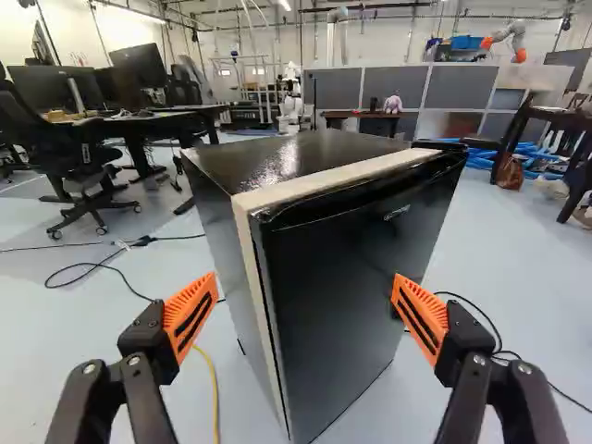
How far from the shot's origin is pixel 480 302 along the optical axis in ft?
3.563

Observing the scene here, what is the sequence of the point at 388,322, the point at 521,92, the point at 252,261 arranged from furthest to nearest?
1. the point at 521,92
2. the point at 388,322
3. the point at 252,261

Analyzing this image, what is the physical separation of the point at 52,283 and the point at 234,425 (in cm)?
137.5

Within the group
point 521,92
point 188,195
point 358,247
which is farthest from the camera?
point 521,92

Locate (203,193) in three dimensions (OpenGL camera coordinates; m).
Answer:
(-0.187, 0.070, -0.409)

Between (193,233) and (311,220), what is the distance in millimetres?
1612

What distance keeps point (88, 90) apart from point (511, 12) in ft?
29.788

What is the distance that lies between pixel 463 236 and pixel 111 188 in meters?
3.212

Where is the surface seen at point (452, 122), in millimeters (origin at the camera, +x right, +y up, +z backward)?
(2091, 1541, -3090)

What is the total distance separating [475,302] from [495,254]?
521mm

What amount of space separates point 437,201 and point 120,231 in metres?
2.086

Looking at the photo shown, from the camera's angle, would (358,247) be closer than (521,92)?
Yes

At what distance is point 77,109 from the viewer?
1.793 metres

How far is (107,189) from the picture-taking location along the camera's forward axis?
7.182 feet

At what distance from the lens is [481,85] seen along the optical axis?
9.222 feet

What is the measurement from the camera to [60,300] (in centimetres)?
112.2

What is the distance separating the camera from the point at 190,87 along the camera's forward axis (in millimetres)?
2199

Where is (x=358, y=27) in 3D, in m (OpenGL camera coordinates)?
(1.524, 5.824, -6.181)

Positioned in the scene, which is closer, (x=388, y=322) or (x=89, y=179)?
(x=388, y=322)

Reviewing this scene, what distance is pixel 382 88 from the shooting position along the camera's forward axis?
305.6 cm

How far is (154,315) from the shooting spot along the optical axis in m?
0.125

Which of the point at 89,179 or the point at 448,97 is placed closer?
the point at 89,179

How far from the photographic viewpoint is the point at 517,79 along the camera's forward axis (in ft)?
8.855
